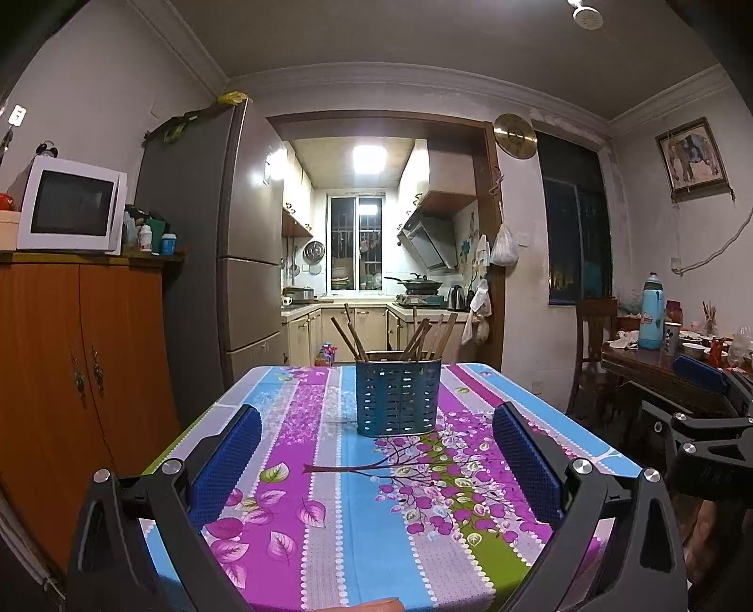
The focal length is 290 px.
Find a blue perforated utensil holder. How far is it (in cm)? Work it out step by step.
Position in the image: (396, 394)
Endpoints: (356, 399), (437, 397)
Apparent size = √((437 − 356)² + (399 − 397)²) = 81 px
Physical size ≈ 14.1 cm
Depth = focal length × physical size / apparent size = 290 × 14.1 / 81 = 50.5 cm
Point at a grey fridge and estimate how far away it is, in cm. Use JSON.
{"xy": [202, 177], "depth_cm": 90.9}
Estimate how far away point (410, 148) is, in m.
2.454
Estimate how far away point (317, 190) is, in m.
3.636
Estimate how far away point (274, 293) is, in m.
1.391
